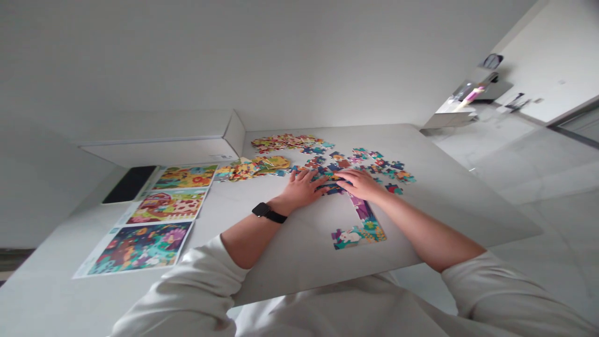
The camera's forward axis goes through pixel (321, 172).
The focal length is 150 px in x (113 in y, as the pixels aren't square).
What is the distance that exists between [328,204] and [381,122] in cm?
64.4

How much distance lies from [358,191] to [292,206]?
0.598ft

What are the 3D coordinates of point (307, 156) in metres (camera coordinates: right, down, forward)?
(-0.056, -0.083, 0.570)

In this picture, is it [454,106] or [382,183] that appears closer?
[382,183]

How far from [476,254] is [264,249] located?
430 mm

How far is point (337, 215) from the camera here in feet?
1.349

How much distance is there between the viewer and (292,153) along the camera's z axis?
58.0cm

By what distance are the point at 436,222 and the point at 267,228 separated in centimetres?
36.6

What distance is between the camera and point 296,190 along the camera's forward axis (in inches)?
15.42

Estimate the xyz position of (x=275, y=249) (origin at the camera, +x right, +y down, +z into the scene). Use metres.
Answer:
(-0.107, 0.234, 0.338)

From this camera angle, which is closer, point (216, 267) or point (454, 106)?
point (216, 267)

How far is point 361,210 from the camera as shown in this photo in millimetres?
424

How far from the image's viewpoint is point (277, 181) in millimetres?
495

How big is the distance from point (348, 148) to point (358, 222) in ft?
1.259

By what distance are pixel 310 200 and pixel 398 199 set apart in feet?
0.734

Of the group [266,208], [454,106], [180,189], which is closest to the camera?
[266,208]

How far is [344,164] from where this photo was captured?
0.547 metres

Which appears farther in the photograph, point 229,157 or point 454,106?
point 454,106

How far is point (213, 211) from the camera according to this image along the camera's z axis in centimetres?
41.5

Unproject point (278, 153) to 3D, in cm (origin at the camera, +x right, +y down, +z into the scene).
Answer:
(-17.1, -10.0, 57.4)

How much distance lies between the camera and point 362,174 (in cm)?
44.4

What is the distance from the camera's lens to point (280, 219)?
0.356m

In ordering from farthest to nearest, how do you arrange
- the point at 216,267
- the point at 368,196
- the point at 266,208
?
the point at 368,196
the point at 266,208
the point at 216,267
